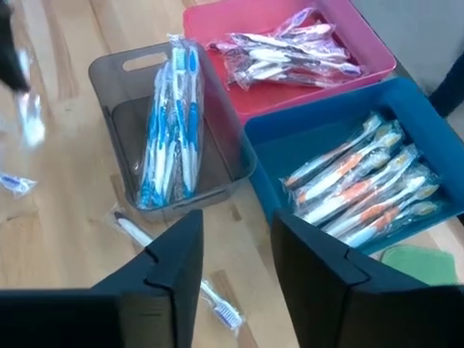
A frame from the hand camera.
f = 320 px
### how much left or right till im lined up with the smoky grey tray at (x=121, y=72)
left 125 mm

### The smoky grey tray at (x=121, y=72) relative to the end effector axis, up/down, as seen from the wrist camera?
up 34 mm

### I'd like the distance from the camera to the smoky grey tray at (x=121, y=72).
around 382 mm

